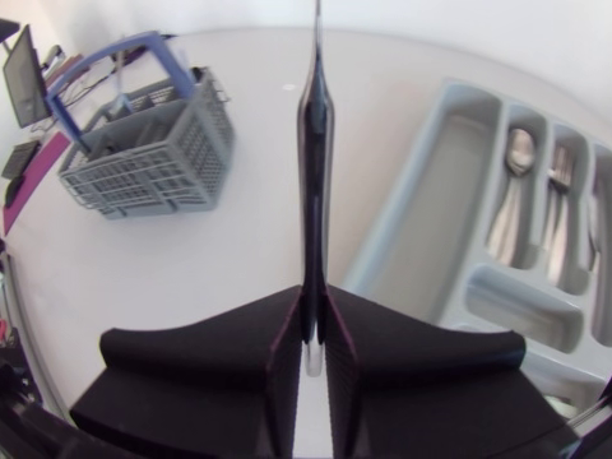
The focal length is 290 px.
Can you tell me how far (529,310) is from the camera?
0.194 metres

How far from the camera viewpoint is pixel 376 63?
45.3 centimetres

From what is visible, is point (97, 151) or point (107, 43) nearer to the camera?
point (97, 151)

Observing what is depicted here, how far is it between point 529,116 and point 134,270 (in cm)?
53.9

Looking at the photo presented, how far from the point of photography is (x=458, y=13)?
38.8cm

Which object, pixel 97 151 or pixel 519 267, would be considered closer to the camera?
pixel 519 267

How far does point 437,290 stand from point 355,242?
94mm

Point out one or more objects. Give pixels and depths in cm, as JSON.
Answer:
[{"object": "fork", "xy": [559, 168], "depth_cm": 25.5}, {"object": "spoon", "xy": [515, 153], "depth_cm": 27.4}]

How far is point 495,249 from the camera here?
244mm

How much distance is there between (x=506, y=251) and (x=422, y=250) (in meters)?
0.090

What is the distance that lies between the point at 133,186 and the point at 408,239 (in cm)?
31.2

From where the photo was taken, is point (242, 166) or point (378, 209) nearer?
point (378, 209)

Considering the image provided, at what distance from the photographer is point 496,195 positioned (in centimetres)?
27.1

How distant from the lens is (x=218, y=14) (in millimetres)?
687

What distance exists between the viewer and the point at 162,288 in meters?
0.300

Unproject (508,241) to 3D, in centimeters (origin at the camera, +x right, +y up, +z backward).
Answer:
(20.3, -1.5, -24.2)

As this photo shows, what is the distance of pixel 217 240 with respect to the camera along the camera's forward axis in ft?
1.046

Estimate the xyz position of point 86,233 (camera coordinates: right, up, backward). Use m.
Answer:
(-0.365, -0.013, -0.380)
